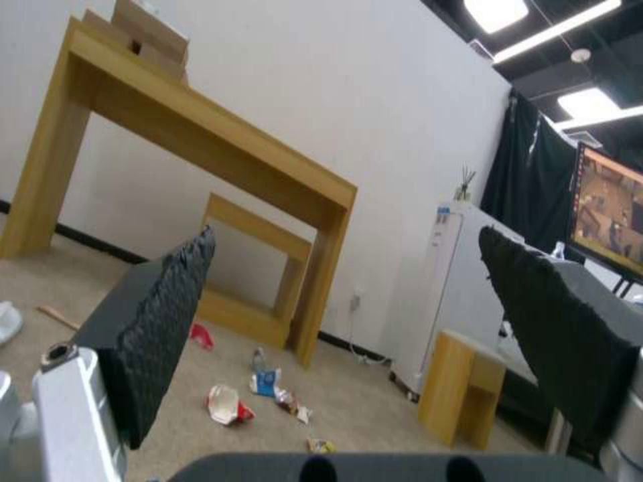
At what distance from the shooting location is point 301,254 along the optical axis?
180.5cm

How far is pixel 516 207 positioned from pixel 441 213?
3.642 ft

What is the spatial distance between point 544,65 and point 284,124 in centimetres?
516.2

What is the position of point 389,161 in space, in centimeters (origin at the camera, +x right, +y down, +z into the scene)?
(51.6, -45.4, 249.7)

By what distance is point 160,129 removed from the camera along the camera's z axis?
5.533 ft

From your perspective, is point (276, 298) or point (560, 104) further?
point (560, 104)

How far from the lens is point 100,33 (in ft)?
4.357

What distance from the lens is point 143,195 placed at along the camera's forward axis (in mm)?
1962

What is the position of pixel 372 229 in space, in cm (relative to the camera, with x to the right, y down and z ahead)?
(38.0, -5.9, 248.9)

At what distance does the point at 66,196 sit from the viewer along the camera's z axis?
182.6 centimetres

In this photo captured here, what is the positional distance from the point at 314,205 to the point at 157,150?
1000 mm

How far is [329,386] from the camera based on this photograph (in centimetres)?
163.4

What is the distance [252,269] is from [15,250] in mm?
1183

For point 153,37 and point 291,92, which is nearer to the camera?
point 153,37

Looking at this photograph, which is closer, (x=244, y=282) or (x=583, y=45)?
(x=244, y=282)

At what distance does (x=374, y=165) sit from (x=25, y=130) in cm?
212.8

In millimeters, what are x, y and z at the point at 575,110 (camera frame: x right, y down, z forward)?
(3954, -1521, 5029)

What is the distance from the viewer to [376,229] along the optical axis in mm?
2501

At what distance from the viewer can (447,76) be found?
2609 millimetres

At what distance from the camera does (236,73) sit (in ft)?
6.843

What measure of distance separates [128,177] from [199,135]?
58.5 cm

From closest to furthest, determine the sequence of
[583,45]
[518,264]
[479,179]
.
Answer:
[518,264] < [479,179] < [583,45]

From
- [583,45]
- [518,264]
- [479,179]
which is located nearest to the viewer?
[518,264]
